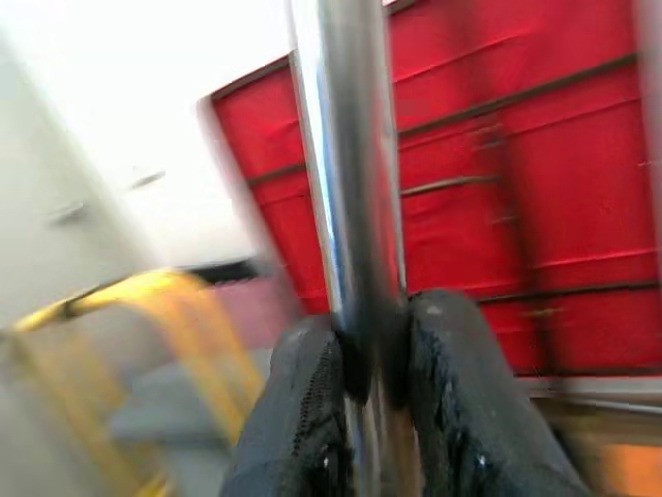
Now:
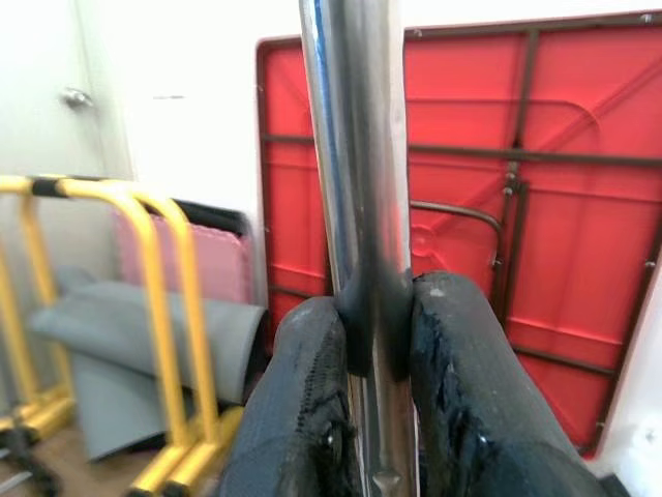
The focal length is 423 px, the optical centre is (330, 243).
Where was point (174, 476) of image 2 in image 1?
out of view
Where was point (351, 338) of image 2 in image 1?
on the gripper
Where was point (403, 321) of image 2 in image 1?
on the gripper
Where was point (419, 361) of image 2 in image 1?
on the gripper
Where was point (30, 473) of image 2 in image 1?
out of view
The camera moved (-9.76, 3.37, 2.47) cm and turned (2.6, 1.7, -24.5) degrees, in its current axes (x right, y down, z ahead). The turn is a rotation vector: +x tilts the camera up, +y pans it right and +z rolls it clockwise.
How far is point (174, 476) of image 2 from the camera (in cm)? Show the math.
Match in image 1: out of view, so can't triangulate
Estimated depth ≈ 103.4 cm
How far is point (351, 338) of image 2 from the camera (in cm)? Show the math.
Match in image 1: it moves with the camera, so can't triangulate
Estimated depth ≈ 9.1 cm
